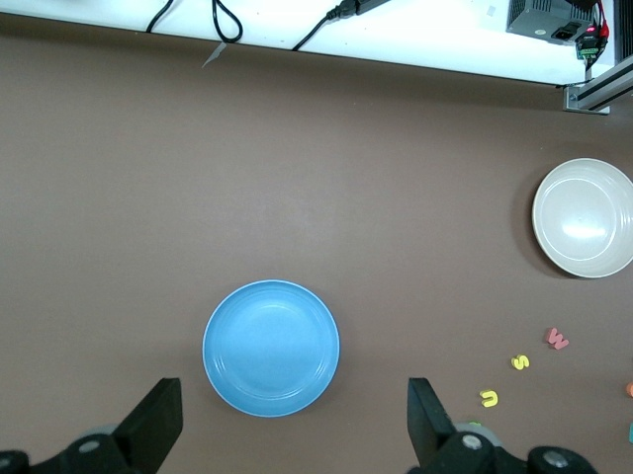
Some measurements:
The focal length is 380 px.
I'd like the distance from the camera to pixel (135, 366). Maybe 56.0 cm.
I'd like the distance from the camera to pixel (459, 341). Maybe 60.8 cm.
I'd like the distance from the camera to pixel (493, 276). Maybe 62.2 cm.
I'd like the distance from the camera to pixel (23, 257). Maybe 55.6 cm.
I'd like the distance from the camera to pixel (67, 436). Maybe 54.4 cm.
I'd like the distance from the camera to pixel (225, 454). Maybe 56.2 cm.
